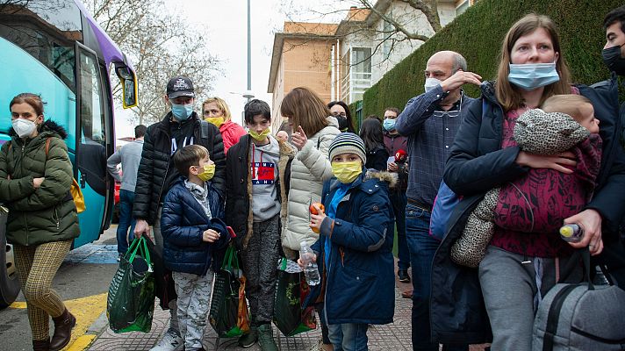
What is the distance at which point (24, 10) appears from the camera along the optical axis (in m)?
5.42

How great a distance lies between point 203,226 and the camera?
11.1ft

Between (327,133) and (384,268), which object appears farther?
(327,133)

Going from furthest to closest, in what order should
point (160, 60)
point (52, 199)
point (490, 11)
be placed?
point (160, 60)
point (490, 11)
point (52, 199)

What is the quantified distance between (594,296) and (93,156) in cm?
634

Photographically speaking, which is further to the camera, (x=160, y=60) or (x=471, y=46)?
(x=160, y=60)

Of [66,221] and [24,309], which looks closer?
[66,221]

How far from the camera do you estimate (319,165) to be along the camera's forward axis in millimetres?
3342

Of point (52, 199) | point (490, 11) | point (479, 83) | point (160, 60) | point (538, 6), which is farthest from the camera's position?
point (160, 60)

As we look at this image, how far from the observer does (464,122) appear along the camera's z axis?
217 centimetres

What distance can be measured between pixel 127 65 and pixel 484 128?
7.92m

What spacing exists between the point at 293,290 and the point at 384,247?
1.09 meters

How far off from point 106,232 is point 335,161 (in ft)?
30.5

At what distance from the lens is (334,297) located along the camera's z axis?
110 inches

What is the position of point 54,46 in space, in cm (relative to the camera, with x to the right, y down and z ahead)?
(-327, -163, 587)

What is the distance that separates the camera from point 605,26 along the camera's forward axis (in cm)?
272

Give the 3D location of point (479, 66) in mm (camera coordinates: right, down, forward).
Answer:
(2255, -1474, 6238)

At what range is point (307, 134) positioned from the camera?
3637 mm

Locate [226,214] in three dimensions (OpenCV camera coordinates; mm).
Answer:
(-701, 320, 3789)

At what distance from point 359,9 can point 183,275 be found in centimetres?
1283

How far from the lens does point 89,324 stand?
4441 millimetres

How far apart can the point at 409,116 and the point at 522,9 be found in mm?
3164

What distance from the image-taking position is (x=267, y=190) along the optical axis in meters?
3.81
